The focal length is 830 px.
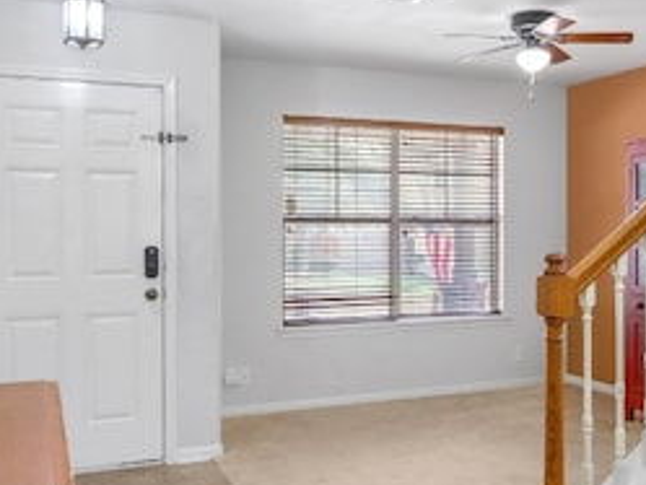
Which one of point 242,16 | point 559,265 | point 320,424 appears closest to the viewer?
point 559,265

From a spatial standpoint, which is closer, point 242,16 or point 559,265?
point 559,265

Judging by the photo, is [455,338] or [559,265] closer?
[559,265]

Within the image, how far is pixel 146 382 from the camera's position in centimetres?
449

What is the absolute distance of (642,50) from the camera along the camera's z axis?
498 cm

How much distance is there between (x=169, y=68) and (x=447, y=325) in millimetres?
2762

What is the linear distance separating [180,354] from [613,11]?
2.89 m

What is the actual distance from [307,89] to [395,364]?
2.01 meters

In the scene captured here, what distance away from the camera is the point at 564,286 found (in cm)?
224

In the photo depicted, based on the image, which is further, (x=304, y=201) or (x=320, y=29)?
(x=304, y=201)

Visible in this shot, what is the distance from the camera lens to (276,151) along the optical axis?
18.2 ft

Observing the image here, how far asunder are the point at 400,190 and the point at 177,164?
1.95 meters

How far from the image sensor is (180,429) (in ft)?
14.9

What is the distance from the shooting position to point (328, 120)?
5646 mm

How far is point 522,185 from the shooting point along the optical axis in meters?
6.17

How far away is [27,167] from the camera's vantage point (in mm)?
4260

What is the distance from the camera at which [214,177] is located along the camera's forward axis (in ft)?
15.0

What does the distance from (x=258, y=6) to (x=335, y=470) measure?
7.76 ft

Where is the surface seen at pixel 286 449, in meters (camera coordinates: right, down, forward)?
(-0.18, 1.15, 4.68)

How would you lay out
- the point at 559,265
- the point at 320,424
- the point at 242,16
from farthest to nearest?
the point at 320,424 → the point at 242,16 → the point at 559,265

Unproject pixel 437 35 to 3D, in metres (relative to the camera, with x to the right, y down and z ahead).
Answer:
(0.66, -1.18, 4.66)

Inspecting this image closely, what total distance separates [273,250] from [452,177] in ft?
4.81

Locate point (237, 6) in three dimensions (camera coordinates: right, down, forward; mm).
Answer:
(-409, -1174, 4174)
